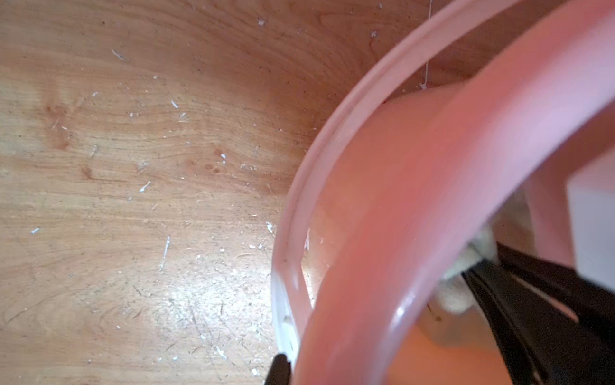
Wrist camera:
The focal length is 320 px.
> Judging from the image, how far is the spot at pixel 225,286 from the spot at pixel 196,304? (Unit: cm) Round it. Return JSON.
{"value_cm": 2}
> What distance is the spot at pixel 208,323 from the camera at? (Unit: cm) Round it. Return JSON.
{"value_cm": 24}
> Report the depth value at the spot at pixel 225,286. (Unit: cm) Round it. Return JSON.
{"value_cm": 23}
